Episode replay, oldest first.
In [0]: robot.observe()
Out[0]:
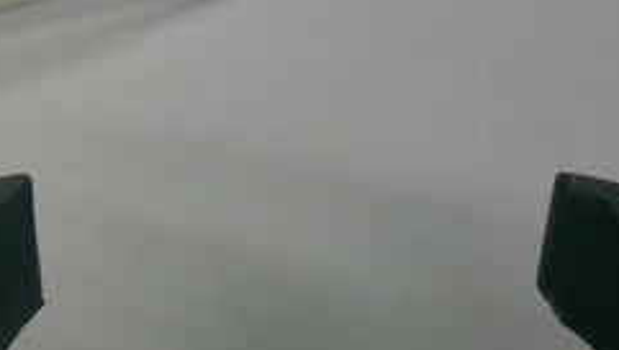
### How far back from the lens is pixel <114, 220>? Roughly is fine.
15 centimeters

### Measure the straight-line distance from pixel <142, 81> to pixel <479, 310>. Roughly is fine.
12 centimeters

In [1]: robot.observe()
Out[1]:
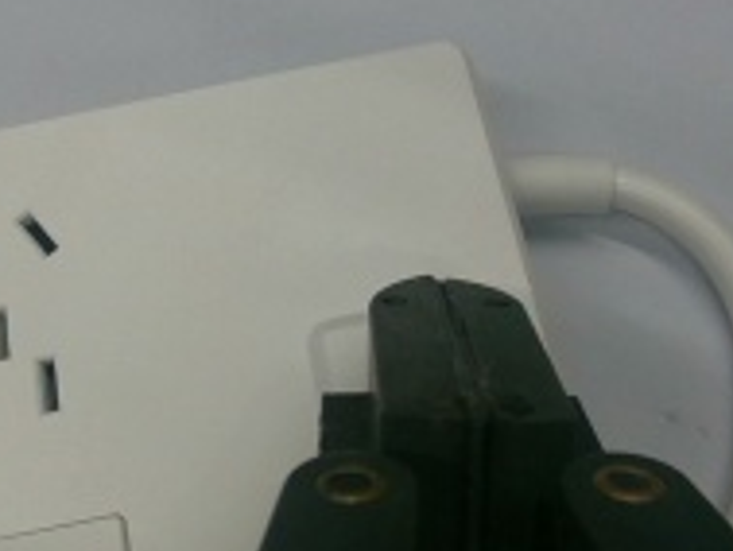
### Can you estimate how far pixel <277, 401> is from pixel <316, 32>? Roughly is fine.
8 centimeters

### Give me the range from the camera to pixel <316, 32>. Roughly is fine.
17 centimeters

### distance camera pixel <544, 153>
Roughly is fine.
16 centimeters

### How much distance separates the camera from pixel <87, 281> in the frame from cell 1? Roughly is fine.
12 centimeters

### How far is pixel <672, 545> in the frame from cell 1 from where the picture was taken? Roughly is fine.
6 centimeters

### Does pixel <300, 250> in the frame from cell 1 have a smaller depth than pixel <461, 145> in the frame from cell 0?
Yes

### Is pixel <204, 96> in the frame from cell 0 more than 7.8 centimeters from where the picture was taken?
Yes

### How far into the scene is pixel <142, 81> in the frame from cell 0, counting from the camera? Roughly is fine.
17 centimeters

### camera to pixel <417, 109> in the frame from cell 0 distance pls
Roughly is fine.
17 centimeters

